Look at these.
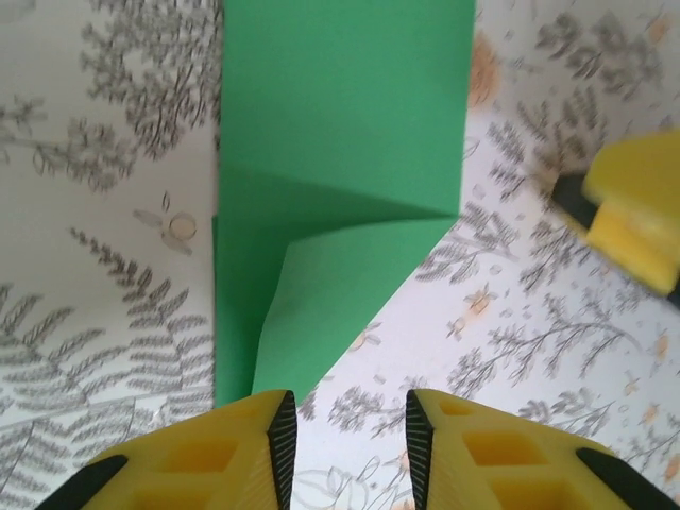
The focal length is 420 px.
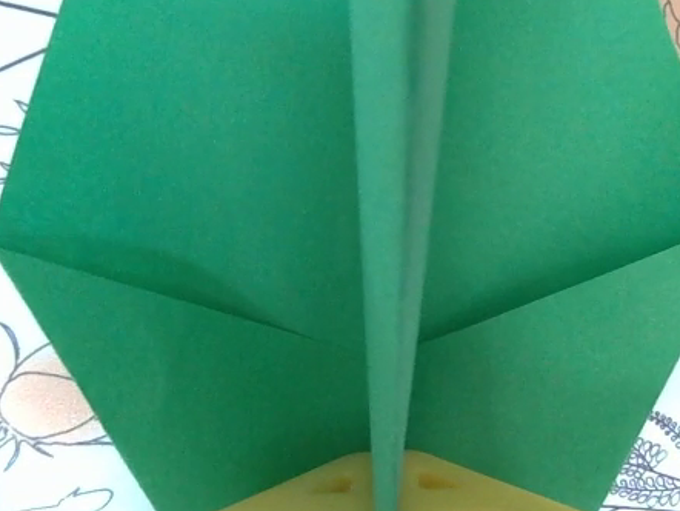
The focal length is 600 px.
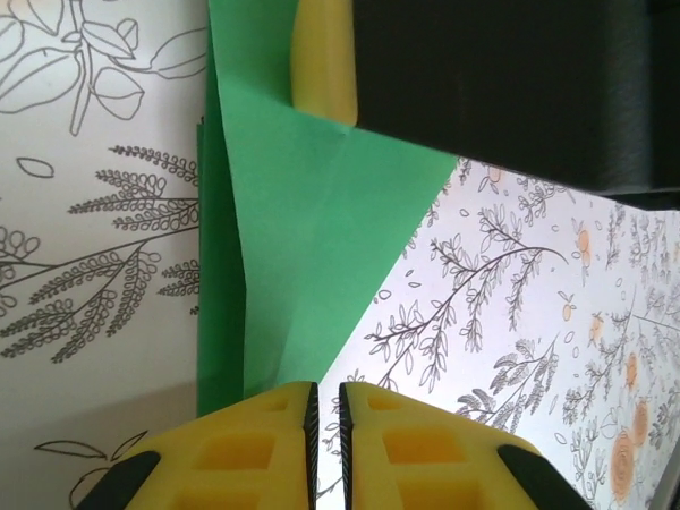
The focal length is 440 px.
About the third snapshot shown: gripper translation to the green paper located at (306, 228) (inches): 0.2 to the left, then 1.1 up, then 1.1 forward
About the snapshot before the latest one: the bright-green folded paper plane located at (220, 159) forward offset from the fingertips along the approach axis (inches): 0.4
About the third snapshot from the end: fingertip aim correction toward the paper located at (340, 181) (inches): 0.1 to the left, then 1.3 up
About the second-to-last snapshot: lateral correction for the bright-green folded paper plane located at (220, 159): left
